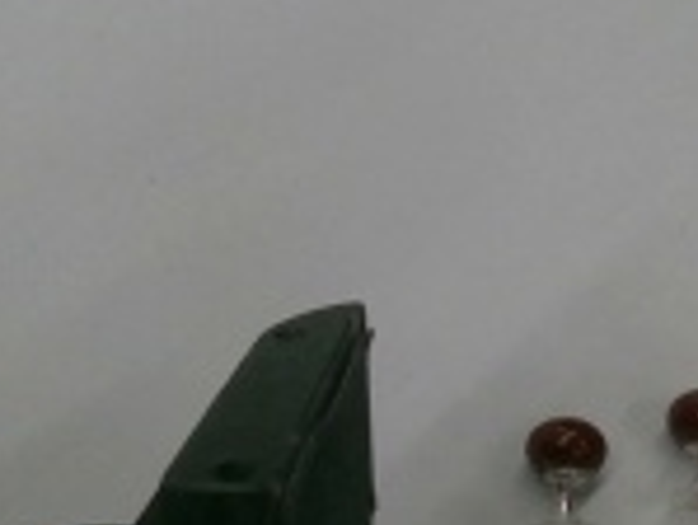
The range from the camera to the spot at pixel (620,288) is 160mm.
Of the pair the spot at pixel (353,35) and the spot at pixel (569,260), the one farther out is the spot at pixel (353,35).
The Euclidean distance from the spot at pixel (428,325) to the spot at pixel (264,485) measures 90mm.
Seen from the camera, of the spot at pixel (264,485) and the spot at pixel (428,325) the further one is the spot at pixel (428,325).
